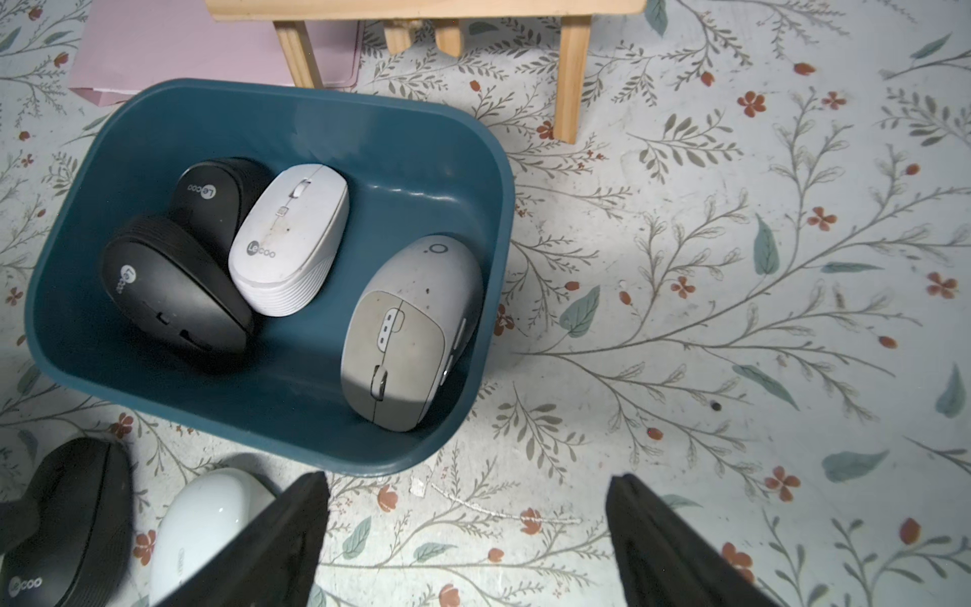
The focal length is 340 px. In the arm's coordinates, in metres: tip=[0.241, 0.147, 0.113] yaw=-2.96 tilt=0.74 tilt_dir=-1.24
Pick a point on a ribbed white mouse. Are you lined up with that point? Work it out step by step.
Ribbed white mouse: pixel (289, 236)
Where the gripper would land if it went straight down: (497, 442)
Gap right in the image ≈ -0.121 m
Gap up in the image ≈ 0.110 m
Image right, in the arm's axes = (cos(yaw), sin(yaw)) = (cos(-2.96), sin(-2.96)) = (-0.984, -0.181)
Image up, in the arm's axes = (-sin(yaw), cos(yaw)) = (0.181, -0.984)
Move = gap right × image right + gap up × image up = -0.121 × (-0.984, -0.181) + 0.110 × (0.181, -0.984) = (0.139, -0.086) m
New position = tip + move = (0.241, 0.147) + (0.139, -0.086) = (0.380, 0.061) m
Distance to move = √(0.139² + (-0.086)²) = 0.163 m
Lined up (within 0.02 m)? 0.163 ≥ 0.02, so no
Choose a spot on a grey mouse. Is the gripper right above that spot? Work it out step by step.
Grey mouse: pixel (405, 337)
Where the gripper would land if it went straight down: (497, 442)
Gap right in the image ≈ -0.043 m
Gap up in the image ≈ 0.051 m
Image right, in the arm's axes = (cos(yaw), sin(yaw)) = (cos(-2.96), sin(-2.96)) = (-0.984, -0.181)
Image up, in the arm's axes = (-sin(yaw), cos(yaw)) = (0.181, -0.984)
Move = gap right × image right + gap up × image up = -0.043 × (-0.984, -0.181) + 0.051 × (0.181, -0.984) = (0.052, -0.042) m
New position = tip + move = (0.241, 0.147) + (0.052, -0.042) = (0.293, 0.105) m
Distance to move = √(0.052² + (-0.042)²) = 0.067 m
Lined up (within 0.02 m)? 0.067 ≥ 0.02, so no
